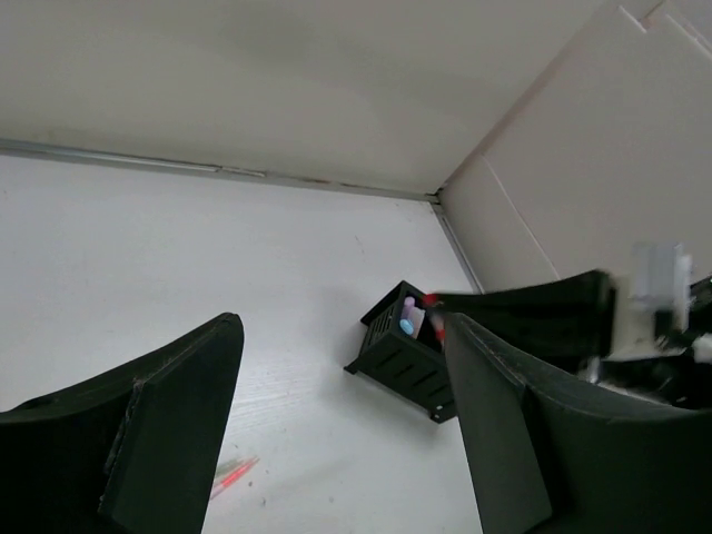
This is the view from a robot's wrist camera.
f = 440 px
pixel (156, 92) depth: 612mm
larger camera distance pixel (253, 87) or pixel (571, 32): Pixel (571, 32)
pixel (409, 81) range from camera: 758mm
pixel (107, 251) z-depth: 581mm
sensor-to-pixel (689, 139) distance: 686mm
